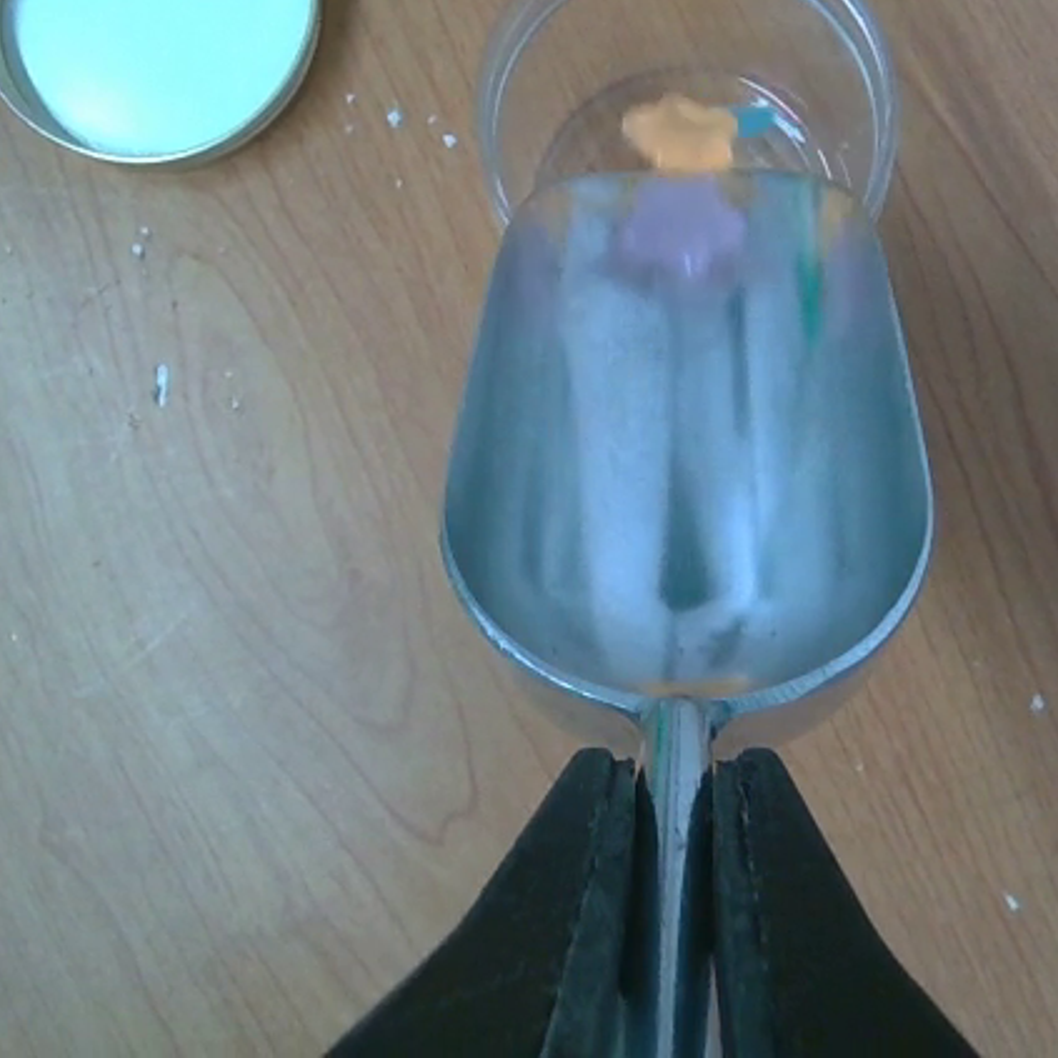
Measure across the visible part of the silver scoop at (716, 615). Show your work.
Physical size ~ 4.6 cm
Edge pixels: (471, 615), (904, 615)
Size in the image = 904 - 471 = 433 px
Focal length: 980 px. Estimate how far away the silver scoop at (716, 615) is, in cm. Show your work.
Depth = focal length * physical size / size in the image = 980 * 4.6 / 433 = 10.4 cm
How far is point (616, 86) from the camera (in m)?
0.22
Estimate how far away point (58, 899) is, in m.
0.23
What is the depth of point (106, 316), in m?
0.24
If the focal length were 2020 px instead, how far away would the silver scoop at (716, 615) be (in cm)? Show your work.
Depth = focal length * physical size / size in the image = 2020 * 4.6 / 433 = 21.5 cm
